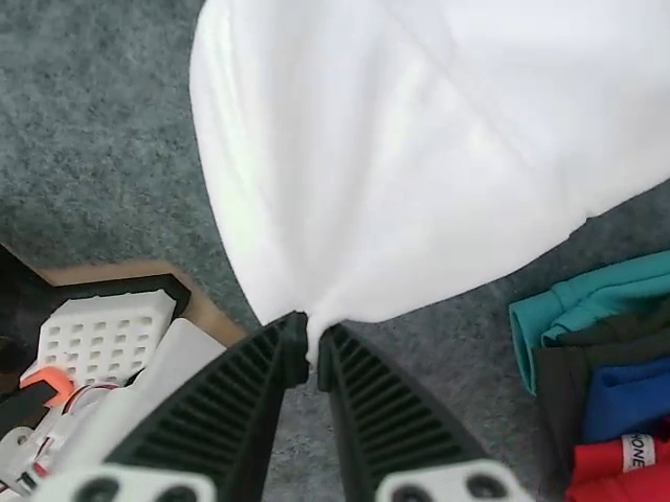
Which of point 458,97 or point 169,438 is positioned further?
point 458,97

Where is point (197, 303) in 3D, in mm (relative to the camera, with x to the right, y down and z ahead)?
(-71, 25, 226)

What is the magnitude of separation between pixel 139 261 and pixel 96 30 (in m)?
0.096

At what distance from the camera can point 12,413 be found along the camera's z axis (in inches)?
8.59

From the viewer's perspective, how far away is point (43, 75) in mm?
180

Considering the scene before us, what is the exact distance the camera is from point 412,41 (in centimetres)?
15.5

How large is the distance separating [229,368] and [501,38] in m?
0.134

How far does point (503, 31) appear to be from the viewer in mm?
156

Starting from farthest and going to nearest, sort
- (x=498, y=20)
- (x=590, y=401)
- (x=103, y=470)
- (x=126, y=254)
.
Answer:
(x=126, y=254) → (x=590, y=401) → (x=498, y=20) → (x=103, y=470)

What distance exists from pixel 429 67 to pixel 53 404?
0.227 metres

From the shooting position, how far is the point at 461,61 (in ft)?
0.520

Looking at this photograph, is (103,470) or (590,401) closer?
(103,470)

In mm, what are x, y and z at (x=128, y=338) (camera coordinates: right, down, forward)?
(-98, 39, 215)

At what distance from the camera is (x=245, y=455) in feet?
0.276

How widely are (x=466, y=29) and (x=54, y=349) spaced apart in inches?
8.70

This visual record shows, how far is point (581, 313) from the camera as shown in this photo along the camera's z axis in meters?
0.193

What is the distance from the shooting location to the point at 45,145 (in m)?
0.193

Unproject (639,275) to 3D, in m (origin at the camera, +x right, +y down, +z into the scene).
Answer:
(0.122, 0.010, 0.197)

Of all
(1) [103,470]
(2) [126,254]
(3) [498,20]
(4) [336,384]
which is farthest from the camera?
(2) [126,254]

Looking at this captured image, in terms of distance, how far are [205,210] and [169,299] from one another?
49 millimetres

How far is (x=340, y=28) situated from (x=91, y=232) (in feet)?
0.461

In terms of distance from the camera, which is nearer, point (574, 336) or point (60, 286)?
point (574, 336)

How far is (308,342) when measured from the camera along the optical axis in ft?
0.418
